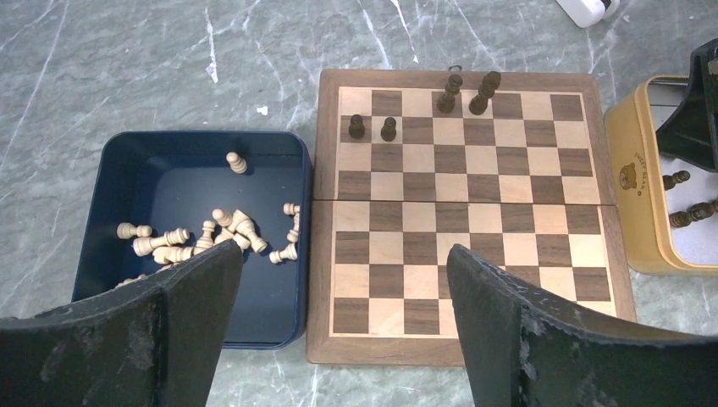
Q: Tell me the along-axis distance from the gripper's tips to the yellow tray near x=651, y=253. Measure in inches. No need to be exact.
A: Roughly 4 inches
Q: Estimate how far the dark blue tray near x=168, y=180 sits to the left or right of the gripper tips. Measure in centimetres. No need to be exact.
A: Left by 19 centimetres
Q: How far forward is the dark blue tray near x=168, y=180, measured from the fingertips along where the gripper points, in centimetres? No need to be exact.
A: Roughly 17 centimetres
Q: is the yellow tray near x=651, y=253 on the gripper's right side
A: Yes
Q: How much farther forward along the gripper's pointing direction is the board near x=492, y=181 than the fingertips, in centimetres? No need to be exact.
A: Roughly 16 centimetres
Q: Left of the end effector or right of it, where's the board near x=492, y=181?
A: Right
